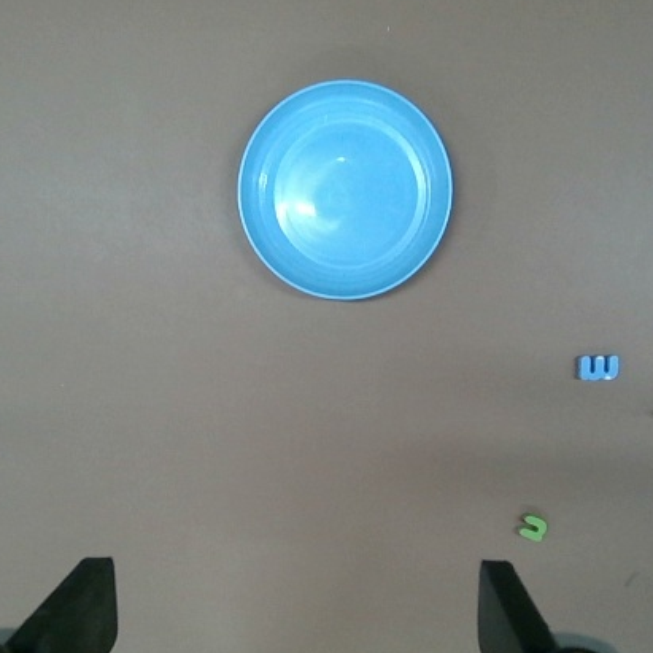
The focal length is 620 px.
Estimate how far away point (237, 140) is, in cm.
59.3
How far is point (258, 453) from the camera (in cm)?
63.4
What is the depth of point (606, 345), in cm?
60.9
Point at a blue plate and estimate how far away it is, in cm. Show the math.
Location: (347, 185)
Opposite edges: (268, 266), (420, 113)
Span in pixels = √((420 - 268)² + (266 - 113)²) = 216 px
Real span ≈ 20.0 cm
Depth = focal length × real span / span in pixels = 620 × 20.0 / 216 = 57.4 cm
